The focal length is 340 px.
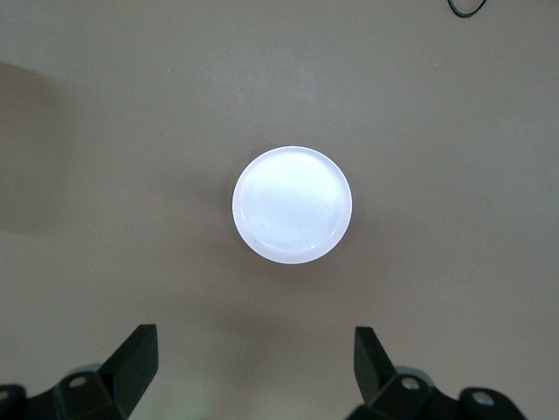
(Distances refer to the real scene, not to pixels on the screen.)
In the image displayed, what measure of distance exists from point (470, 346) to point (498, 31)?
514 millimetres

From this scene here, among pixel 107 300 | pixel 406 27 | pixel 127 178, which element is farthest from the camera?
pixel 107 300

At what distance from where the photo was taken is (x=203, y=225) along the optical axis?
21.66 inches

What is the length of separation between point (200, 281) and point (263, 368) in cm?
19.6

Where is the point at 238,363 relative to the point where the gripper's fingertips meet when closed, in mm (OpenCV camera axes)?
(-65, 211, 436)

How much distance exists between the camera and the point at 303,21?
490 mm

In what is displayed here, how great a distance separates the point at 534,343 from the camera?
0.591 meters

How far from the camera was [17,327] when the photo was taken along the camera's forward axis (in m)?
0.585

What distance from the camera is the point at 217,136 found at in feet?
1.714

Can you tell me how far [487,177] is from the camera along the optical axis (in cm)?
53.4

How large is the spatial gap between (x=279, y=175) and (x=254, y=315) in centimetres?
24.5

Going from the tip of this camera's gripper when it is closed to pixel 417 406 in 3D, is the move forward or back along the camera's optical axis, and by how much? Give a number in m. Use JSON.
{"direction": "back", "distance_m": 0.069}

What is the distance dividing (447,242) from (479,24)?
0.332 metres

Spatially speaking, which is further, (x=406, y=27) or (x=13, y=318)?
(x=13, y=318)

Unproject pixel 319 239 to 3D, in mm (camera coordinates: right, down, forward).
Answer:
(61, 45, 550)

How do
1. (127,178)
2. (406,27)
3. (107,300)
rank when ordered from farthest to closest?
1. (107,300)
2. (127,178)
3. (406,27)

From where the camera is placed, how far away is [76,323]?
584 mm

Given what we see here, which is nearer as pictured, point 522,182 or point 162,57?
point 162,57

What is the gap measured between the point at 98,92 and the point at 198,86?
0.154 m

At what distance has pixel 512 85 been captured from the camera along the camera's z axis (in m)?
0.507

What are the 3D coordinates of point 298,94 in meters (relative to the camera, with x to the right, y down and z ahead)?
(0.025, -0.176, 0.510)

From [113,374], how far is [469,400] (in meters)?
0.112

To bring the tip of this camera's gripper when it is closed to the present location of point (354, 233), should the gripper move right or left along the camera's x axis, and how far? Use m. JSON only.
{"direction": "right", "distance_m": 0.129}

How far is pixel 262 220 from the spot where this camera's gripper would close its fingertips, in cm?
38.2

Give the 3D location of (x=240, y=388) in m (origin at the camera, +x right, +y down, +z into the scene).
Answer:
(-0.074, 0.320, 0.609)

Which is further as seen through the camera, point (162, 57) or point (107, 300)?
point (107, 300)

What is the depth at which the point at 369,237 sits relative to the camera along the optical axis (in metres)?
0.554
